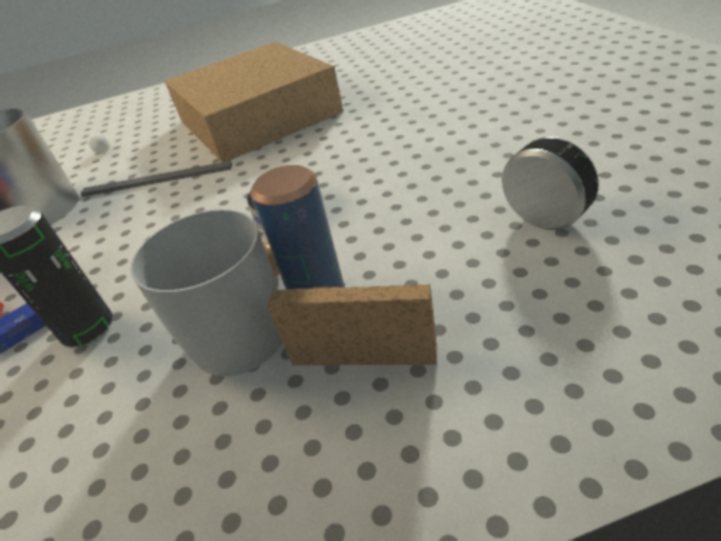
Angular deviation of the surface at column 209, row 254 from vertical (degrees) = 2 degrees
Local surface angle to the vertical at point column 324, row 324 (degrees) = 0 degrees
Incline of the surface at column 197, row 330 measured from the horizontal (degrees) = 88 degrees
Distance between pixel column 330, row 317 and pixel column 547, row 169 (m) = 0.240 m
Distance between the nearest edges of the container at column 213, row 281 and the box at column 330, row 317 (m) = 0.011 m
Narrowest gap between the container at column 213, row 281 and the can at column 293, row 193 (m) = 0.004 m
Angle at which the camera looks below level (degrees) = 40 degrees
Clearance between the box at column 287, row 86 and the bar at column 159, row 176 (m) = 0.008 m
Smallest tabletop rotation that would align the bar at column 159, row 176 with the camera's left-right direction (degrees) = 3 degrees
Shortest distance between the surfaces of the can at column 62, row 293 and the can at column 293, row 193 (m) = 0.183 m
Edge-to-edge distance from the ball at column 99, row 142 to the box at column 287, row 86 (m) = 0.121 m
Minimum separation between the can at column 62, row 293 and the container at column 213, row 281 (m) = 0.091 m
